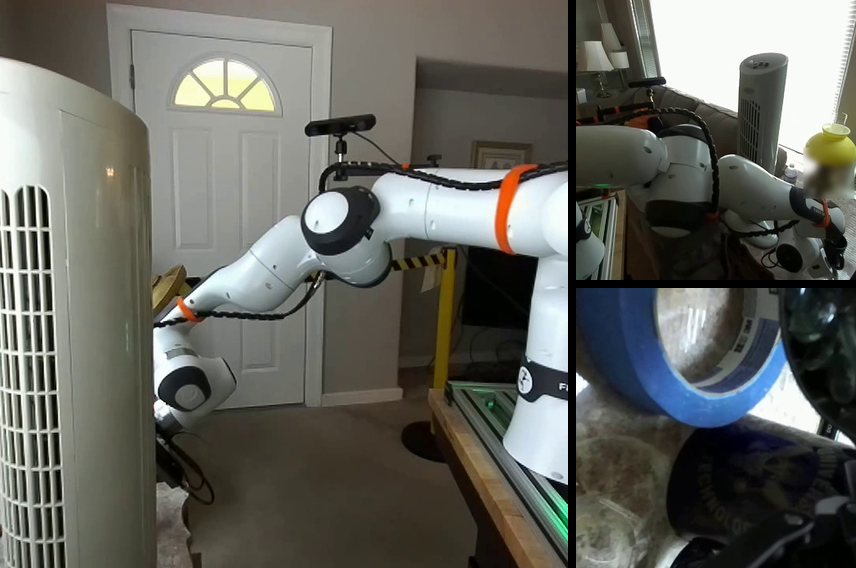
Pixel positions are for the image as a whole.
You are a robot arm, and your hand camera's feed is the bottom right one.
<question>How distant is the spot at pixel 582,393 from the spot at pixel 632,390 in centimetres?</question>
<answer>2.0</answer>
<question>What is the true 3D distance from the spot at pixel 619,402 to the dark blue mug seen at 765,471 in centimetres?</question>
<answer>6.8</answer>
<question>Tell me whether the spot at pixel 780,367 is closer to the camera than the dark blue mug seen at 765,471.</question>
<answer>nope</answer>
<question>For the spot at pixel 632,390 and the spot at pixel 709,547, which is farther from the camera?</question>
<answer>spot at pixel 709,547</answer>
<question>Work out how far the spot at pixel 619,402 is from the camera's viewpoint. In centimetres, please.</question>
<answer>19.3</answer>
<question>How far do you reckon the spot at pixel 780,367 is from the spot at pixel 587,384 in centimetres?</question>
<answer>9.5</answer>
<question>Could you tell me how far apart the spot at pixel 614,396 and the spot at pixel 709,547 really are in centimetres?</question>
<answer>9.0</answer>
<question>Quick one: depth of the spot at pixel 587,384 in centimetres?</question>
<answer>18.0</answer>
